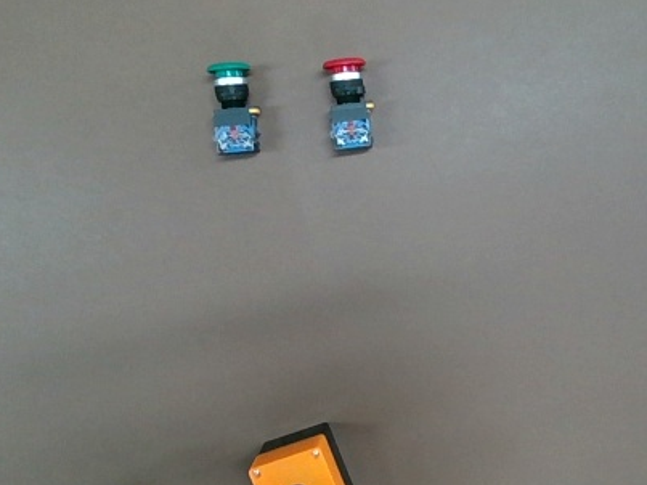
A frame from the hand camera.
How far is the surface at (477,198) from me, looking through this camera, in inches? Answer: 22.8
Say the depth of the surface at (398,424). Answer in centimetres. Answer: 61.2
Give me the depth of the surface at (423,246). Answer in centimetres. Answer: 59.1
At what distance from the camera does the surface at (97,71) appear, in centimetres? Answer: 61.9
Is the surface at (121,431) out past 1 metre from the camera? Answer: no
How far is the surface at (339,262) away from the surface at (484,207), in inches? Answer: 5.8
